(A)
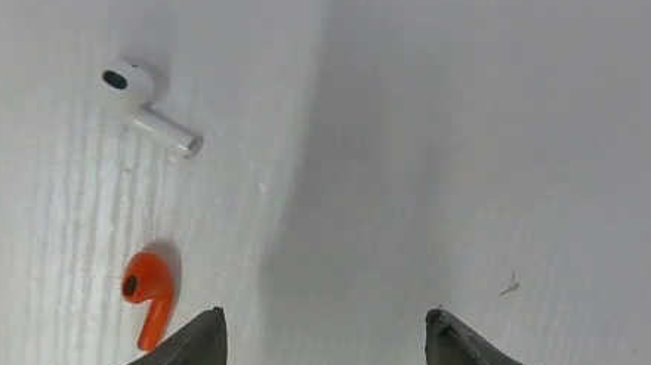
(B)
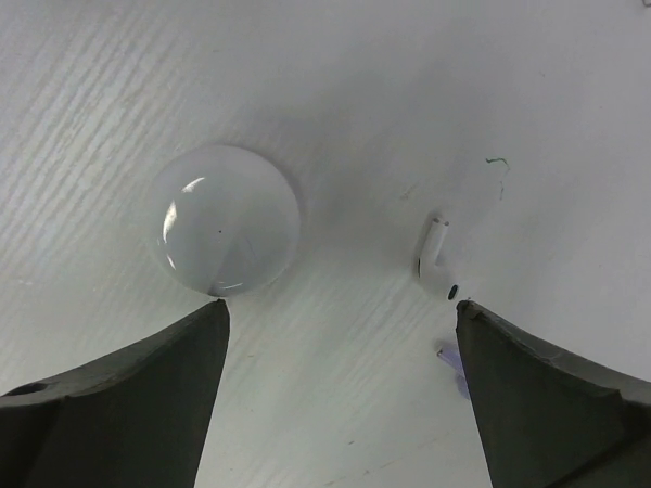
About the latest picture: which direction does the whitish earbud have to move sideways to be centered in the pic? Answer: left
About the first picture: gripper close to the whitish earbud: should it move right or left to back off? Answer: right
